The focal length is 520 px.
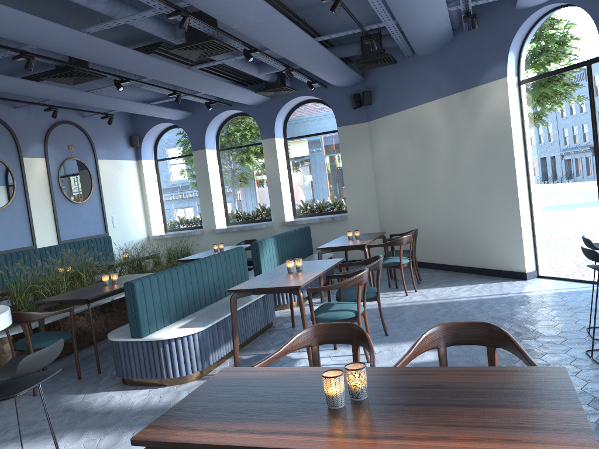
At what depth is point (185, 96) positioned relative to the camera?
924 centimetres

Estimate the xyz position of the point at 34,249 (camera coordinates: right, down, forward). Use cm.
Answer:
(-438, 42, 859)

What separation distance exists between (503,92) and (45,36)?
5469 millimetres

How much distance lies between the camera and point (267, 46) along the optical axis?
6.62 m

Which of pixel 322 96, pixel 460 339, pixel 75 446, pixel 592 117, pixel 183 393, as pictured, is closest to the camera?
pixel 460 339

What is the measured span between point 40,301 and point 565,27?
6627mm

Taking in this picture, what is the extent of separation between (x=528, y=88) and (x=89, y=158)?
7831 mm

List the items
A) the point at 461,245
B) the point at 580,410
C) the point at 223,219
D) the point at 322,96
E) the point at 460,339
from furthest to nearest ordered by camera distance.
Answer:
the point at 223,219 > the point at 322,96 > the point at 461,245 > the point at 460,339 > the point at 580,410

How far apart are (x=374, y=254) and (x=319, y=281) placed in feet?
10.3

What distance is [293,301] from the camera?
695 centimetres

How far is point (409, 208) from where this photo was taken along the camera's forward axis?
8954 mm

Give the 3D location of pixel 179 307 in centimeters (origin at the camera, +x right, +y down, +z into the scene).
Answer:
(-116, 81, 501)

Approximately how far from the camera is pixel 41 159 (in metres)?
9.00

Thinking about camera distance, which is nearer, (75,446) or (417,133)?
(75,446)

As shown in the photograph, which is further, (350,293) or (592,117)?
(592,117)

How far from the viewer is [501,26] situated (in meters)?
6.70

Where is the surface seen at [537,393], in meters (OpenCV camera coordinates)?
(0.80, 0.57, 1.74)

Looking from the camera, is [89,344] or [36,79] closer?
[89,344]

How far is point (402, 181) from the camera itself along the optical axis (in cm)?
901

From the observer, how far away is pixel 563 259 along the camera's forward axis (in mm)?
6588

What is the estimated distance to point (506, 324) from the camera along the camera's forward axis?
505 centimetres

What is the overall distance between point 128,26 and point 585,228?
6205 millimetres

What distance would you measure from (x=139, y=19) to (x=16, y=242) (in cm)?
463
